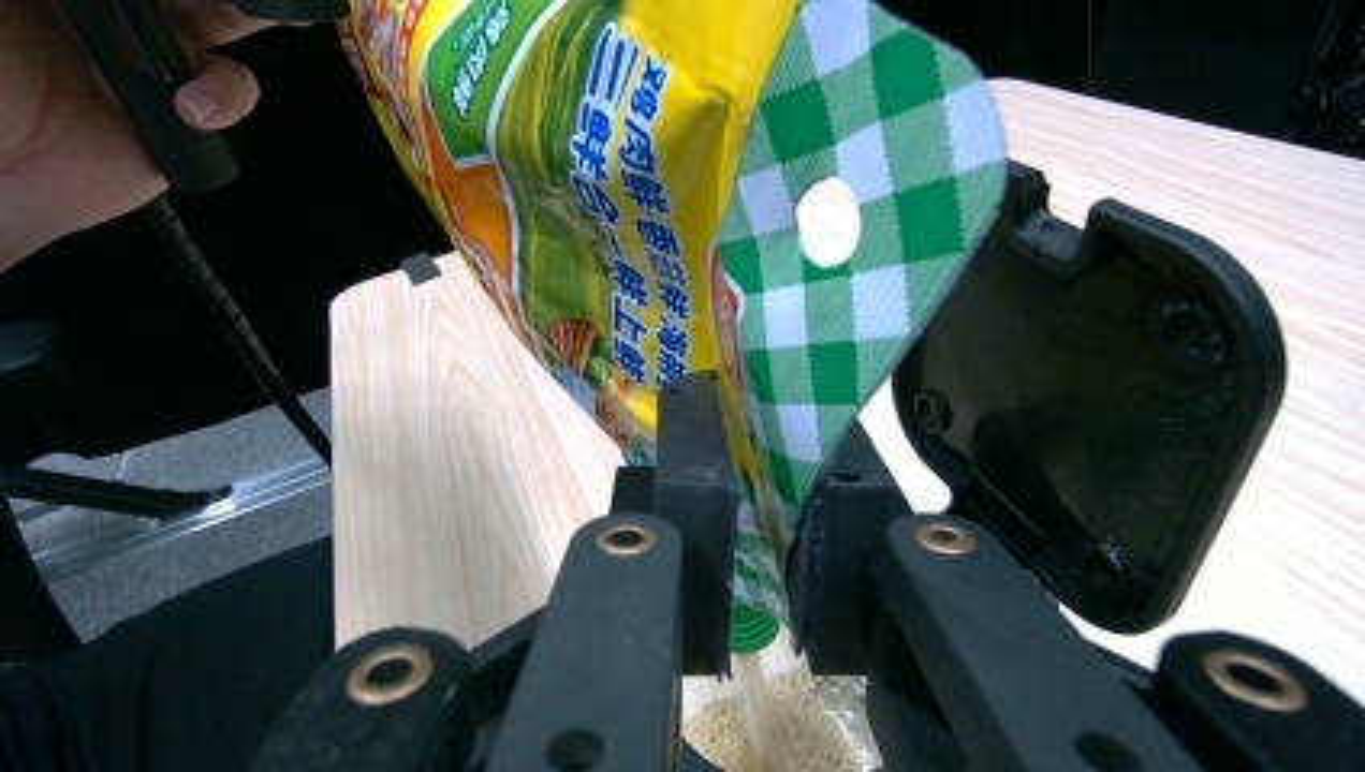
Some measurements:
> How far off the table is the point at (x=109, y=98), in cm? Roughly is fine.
18
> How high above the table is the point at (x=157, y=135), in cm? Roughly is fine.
16
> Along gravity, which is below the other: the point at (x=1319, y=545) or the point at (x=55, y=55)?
point at (x=1319, y=545)
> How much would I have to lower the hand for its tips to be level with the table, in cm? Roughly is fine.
14
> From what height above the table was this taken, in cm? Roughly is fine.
21
